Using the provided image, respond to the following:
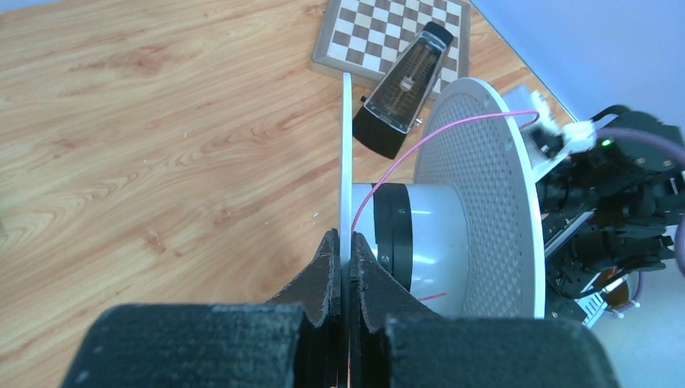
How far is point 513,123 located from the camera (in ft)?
0.437

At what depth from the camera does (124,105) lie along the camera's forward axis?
1.608ft

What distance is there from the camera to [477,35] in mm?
741

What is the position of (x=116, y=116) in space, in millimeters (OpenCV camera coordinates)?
(-323, -112, 481)

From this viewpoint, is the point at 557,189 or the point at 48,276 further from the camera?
the point at 48,276

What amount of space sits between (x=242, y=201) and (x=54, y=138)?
0.254 metres

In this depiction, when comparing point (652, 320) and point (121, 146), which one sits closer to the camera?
point (121, 146)

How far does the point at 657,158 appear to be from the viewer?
0.271 meters

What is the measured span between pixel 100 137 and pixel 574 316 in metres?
0.738

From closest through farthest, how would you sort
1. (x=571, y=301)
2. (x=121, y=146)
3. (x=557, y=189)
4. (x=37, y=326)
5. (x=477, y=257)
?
1. (x=477, y=257)
2. (x=557, y=189)
3. (x=37, y=326)
4. (x=121, y=146)
5. (x=571, y=301)

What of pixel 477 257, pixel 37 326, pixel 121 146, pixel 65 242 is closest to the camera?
pixel 477 257

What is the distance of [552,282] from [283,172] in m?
0.447

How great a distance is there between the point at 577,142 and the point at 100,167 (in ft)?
1.745

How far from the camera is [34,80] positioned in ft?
1.546

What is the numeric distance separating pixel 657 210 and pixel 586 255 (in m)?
0.251

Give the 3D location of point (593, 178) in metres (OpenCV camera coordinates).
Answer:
(0.217, -0.017, 0.307)

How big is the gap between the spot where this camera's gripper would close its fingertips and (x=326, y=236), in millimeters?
18

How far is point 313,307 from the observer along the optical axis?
0.073m

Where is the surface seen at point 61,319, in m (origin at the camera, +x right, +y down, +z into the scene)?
(-0.317, 0.135, 0.381)

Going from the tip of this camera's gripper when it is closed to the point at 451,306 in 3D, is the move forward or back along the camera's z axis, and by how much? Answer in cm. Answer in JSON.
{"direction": "forward", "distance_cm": 2.1}

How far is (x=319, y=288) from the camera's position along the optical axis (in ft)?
0.282

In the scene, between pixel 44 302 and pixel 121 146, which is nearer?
pixel 44 302

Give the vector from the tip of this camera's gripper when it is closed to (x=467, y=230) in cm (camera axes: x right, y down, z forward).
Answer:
(5.9, -0.1, 2.1)

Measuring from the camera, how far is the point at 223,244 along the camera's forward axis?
1.489 feet

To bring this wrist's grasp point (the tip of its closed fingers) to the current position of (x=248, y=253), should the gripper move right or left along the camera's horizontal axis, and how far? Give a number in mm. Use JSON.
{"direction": "left", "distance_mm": 130}

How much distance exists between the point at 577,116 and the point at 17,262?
1.021 metres

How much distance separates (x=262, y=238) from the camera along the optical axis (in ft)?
1.540
